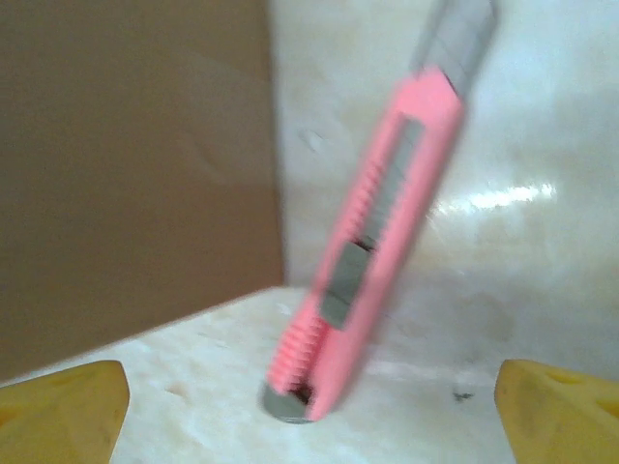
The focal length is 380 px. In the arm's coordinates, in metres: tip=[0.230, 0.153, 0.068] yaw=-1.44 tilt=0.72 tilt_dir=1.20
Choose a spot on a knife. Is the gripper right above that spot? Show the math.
Knife: at (372, 251)
Where the gripper would land: (412, 312)
Offset right in the image ≈ -0.013 m
Offset up in the image ≈ 0.023 m
Image right, in the arm's axes = (cos(yaw), sin(yaw)) = (cos(-1.44), sin(-1.44)) = (0.130, -0.991)
Image up, in the arm's axes = (-sin(yaw), cos(yaw)) = (0.991, 0.130)
Move = offset right * image right + offset up * image up = -0.013 * (0.130, -0.991) + 0.023 * (0.991, 0.130) = (0.021, 0.016) m
Target = tip + move = (0.230, 0.153) + (0.021, 0.016) = (0.251, 0.169) m
Length of the move = sqrt(0.021^2 + 0.016^2) = 0.026 m
Lined up (within 0.02 m)? 0.026 >= 0.02, so no
